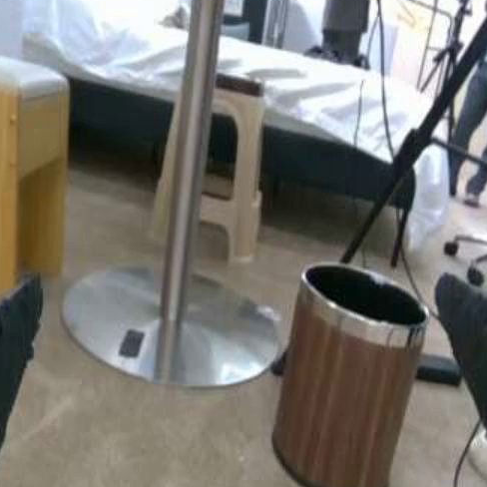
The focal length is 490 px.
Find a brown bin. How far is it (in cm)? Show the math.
Location: (359, 327)
Endpoints: (285, 370), (408, 399)
Apparent span = √((408 - 285)² + (399 - 370)²) = 126 px
True span ≈ 21.1 cm
Distance = focal length · true span / apparent span = 490 · 21.1 / 126 = 82.1 cm
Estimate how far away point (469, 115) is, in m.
3.796
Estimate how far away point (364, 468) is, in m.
0.834
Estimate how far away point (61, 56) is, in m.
2.238
